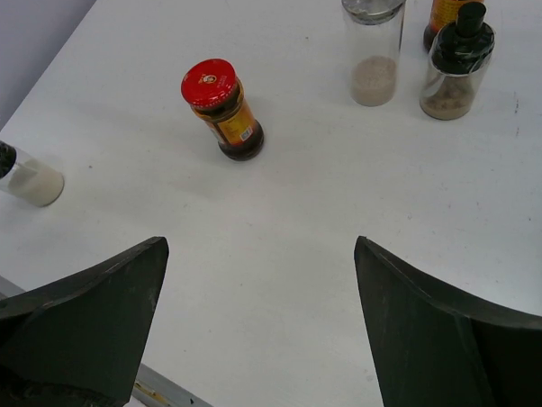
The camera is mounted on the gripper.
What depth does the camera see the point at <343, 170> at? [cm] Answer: 46.1 centimeters
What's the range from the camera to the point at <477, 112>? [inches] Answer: 17.6 inches
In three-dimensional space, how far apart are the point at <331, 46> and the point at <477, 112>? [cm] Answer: 23.6 centimeters
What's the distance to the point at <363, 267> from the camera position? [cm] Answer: 13.8 centimeters
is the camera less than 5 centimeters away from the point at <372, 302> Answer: No
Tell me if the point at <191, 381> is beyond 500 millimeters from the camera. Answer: No
